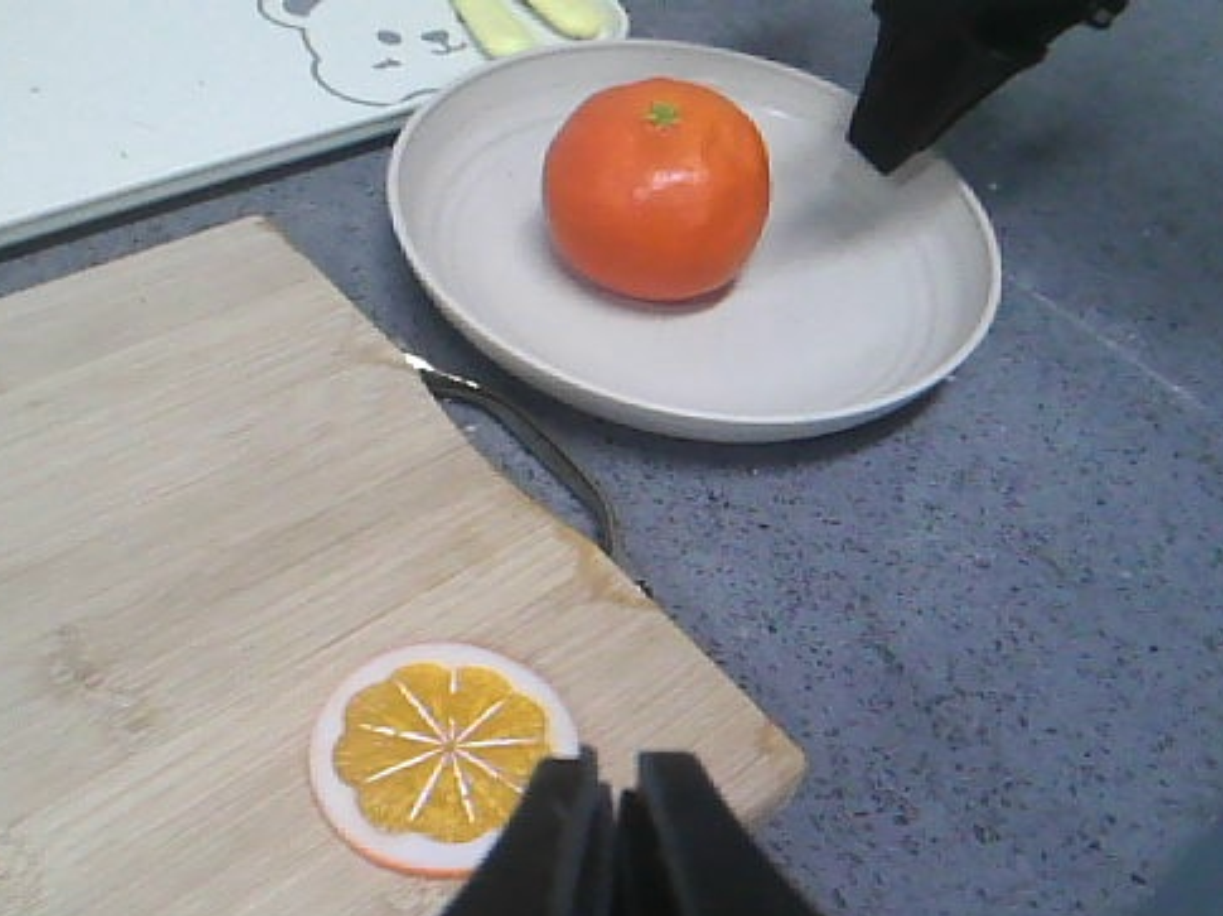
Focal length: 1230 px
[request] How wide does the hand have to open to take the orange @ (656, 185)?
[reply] 70 millimeters
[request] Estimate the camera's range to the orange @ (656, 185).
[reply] I'd estimate 366 millimeters.
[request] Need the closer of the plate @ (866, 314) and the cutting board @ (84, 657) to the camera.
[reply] The cutting board sits closer.
